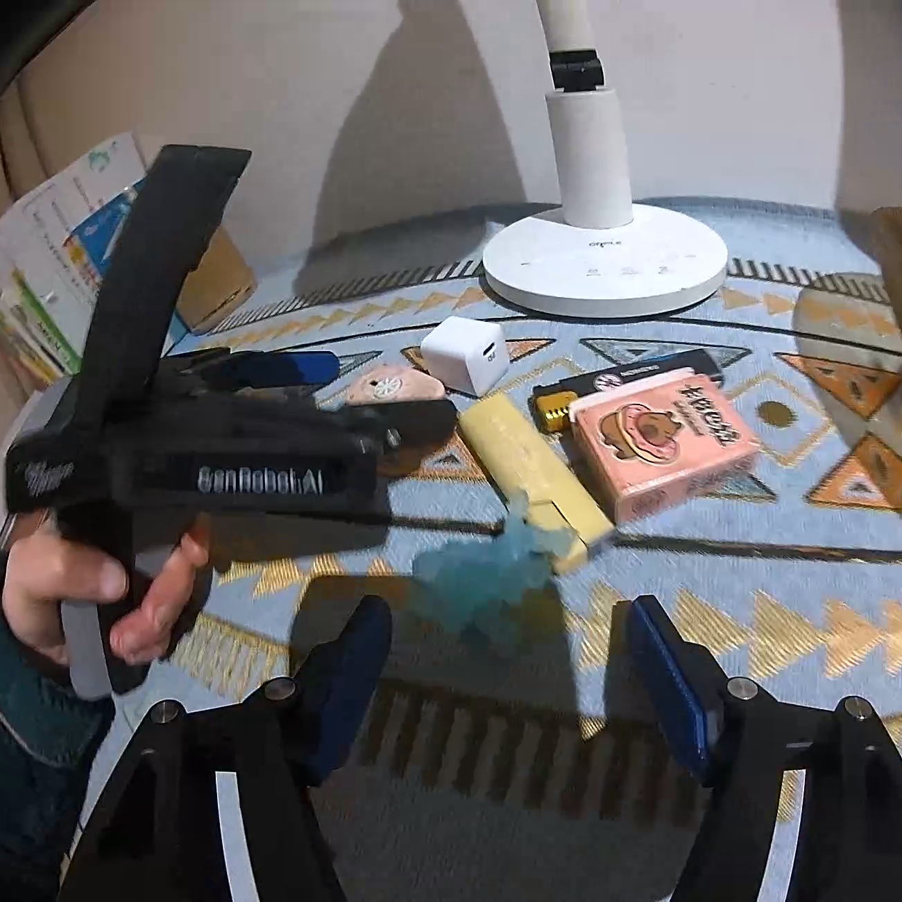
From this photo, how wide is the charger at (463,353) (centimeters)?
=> approx. 4.1 cm
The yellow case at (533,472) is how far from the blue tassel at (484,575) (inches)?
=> approx. 1.7 in
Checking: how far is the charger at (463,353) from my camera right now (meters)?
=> approx. 0.173 m
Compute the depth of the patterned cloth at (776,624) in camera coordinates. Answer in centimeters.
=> approx. 10.9 cm
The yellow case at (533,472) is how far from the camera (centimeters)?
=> approx. 14.6 cm
